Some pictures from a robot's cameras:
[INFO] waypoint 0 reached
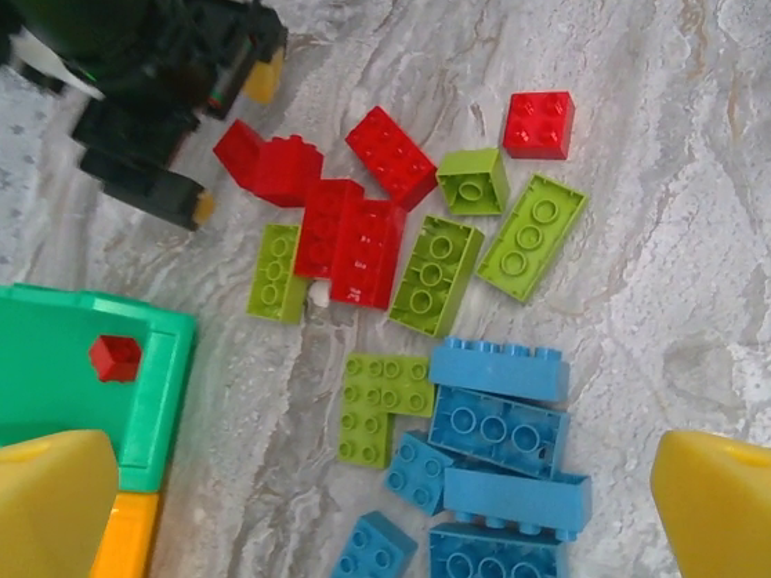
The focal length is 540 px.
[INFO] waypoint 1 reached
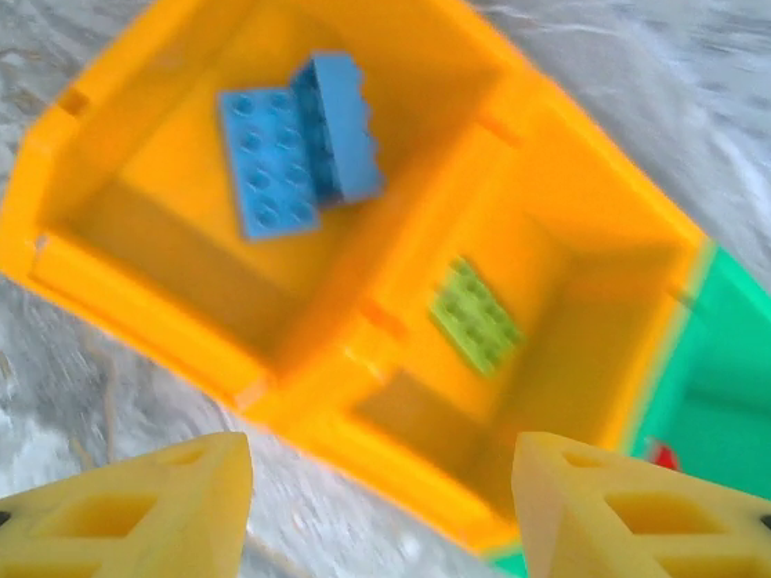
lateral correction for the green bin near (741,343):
right
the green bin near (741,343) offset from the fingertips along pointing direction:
6.9 inches
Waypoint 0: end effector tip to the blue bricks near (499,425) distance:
7.6 inches
